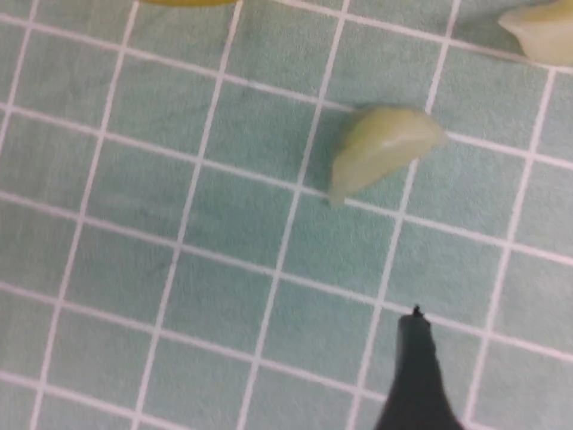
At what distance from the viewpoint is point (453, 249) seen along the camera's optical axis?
0.786 ft

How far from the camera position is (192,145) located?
26.0cm

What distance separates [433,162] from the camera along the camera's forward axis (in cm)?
24.3

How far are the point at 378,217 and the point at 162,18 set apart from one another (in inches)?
5.52

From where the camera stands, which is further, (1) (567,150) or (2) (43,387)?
(2) (43,387)

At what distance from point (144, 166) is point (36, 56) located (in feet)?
0.255

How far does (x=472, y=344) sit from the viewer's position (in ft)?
0.774

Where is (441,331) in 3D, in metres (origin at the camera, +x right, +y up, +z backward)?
(0.070, -0.052, -0.239)

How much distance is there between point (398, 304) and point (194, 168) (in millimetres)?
115

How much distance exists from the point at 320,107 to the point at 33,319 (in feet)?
0.565

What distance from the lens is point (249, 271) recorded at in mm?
254

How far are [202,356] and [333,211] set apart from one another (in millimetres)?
92

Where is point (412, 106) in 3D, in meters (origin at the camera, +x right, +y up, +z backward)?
(0.058, 0.050, -0.246)

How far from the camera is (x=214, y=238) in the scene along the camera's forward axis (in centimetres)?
25.7

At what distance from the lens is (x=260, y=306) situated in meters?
0.252

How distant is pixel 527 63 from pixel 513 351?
0.420 ft

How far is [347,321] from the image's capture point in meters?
0.245

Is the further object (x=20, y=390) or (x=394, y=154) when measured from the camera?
(x=20, y=390)

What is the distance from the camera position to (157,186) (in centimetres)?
26.2

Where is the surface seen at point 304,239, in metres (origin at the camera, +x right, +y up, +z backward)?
(0.008, -0.011, -0.250)

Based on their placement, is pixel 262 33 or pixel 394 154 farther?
pixel 262 33
